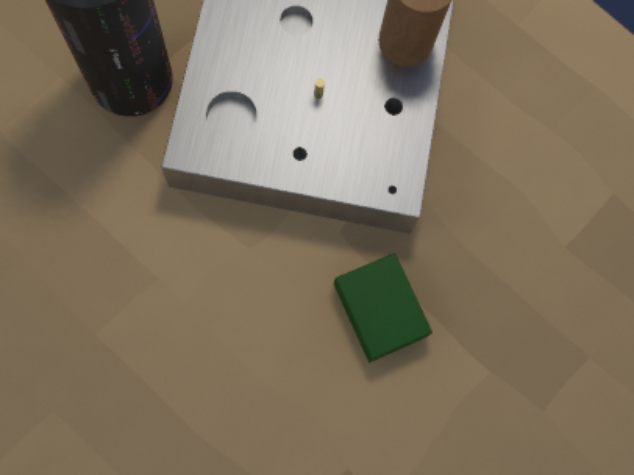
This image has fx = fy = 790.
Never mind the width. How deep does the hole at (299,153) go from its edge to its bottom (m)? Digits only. 0.017
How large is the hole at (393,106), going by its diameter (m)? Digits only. 0.012
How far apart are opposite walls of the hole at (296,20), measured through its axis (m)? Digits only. 0.021
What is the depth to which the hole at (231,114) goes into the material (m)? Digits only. 0.009
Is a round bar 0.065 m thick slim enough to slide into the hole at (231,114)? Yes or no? no
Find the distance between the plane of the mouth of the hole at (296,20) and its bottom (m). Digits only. 0.009
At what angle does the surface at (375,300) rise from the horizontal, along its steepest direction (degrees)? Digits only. 0
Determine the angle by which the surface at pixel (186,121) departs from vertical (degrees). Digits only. 90
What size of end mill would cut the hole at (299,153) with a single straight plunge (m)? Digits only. 0.009
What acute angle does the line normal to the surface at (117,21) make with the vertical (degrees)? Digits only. 90
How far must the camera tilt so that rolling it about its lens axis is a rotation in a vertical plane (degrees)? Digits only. 74
